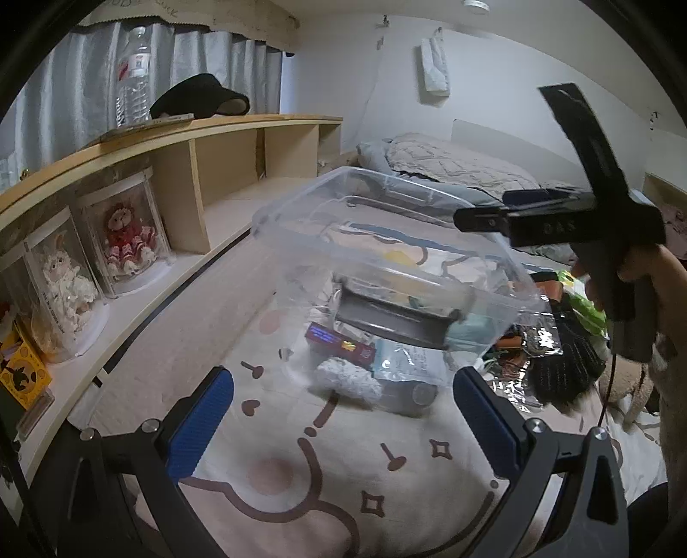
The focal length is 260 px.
Where in the image can you see a wooden shelf? Return JSON.
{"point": [223, 129]}

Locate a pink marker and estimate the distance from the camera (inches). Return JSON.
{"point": null, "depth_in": null}

the depth at the spot at pixel column 475, row 144? (Unit: inches) Return JSON.
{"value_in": 40.4}

Which is closer to where the photo was taken from, the spot at pixel column 350, row 458 or the spot at pixel column 161, row 381? Return JSON.
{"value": "spot at pixel column 350, row 458"}

30 in — is the black cap closer than that to the camera? Return JSON.
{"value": true}

